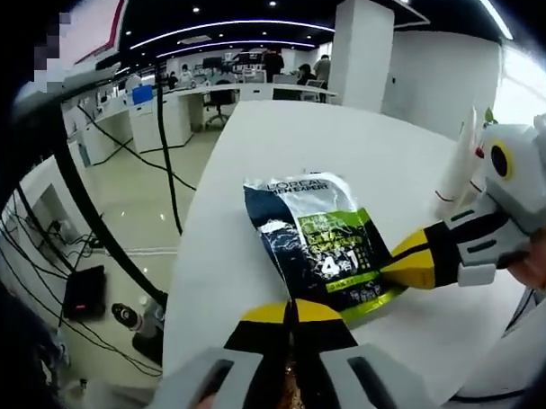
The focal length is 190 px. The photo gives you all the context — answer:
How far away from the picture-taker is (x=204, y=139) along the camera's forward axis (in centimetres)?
238.9

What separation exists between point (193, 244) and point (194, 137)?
2.752 meters

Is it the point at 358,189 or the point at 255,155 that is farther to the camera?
the point at 255,155

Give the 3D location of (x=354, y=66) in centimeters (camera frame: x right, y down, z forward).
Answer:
(106.1, -191.6, 190.1)

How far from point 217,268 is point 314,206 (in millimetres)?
99

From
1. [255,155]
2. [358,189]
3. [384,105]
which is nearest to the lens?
[358,189]

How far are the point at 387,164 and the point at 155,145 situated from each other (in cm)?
264.5

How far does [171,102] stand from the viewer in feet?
5.962

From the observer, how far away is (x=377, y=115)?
89.7cm

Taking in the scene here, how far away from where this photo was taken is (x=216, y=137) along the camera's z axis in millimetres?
2438

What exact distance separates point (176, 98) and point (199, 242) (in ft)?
7.739

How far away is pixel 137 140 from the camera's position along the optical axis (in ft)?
6.587

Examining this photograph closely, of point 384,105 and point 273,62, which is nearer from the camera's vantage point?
point 384,105

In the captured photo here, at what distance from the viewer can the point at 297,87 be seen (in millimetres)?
2231

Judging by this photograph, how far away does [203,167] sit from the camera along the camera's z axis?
1.763 metres

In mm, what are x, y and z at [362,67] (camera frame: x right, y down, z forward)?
(1174, -1920, 1906)

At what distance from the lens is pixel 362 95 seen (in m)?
2.179
